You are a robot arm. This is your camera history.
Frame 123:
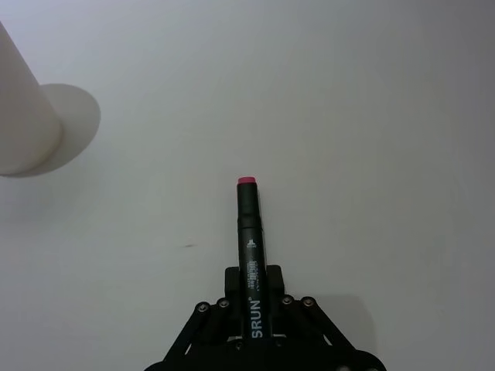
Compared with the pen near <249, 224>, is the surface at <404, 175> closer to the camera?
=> No.
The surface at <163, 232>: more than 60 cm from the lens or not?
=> No.
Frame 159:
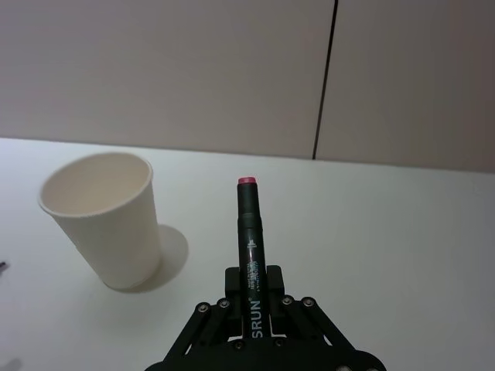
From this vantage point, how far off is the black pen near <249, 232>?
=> 17.1 cm.
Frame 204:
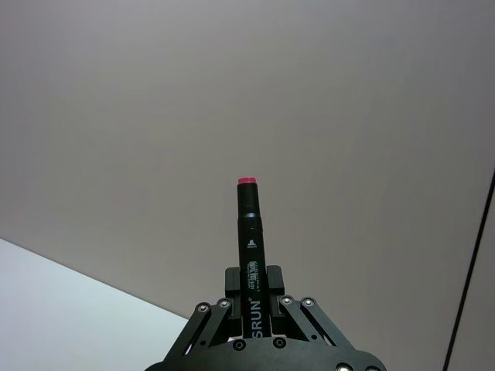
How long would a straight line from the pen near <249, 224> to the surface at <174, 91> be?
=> Close to 39.7 cm.
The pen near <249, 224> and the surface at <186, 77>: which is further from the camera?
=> The surface at <186, 77> is further away.
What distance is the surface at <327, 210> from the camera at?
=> 42.4 cm or so.
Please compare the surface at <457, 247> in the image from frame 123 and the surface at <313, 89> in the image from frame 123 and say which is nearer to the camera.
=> Going with the surface at <457, 247> in the image from frame 123.
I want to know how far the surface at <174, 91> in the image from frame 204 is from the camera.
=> The camera is 49.7 cm from the surface at <174, 91> in the image from frame 204.
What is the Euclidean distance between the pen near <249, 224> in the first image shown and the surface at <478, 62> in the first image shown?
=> roughly 31.8 cm
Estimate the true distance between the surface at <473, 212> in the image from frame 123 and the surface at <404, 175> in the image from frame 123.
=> About 6.2 cm.
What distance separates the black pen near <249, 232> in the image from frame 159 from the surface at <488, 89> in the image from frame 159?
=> Somewhere around 44.7 cm.
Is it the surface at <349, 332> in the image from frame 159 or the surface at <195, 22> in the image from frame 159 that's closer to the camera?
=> The surface at <349, 332> in the image from frame 159, by the look of it.
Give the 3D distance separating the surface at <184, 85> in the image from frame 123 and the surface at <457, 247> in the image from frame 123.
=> About 26.8 cm.
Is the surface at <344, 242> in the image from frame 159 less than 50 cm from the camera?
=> Yes.
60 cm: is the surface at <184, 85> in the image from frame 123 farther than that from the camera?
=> No.
